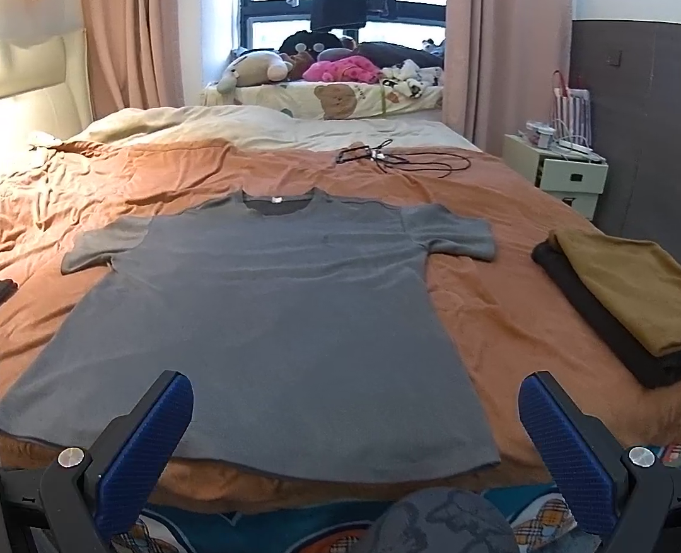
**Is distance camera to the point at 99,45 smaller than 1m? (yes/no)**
No

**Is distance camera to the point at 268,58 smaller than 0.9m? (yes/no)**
No

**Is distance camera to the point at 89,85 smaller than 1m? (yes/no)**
No

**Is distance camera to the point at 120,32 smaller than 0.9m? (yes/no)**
No

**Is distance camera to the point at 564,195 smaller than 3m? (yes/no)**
Yes

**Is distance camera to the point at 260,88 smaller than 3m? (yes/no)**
Yes

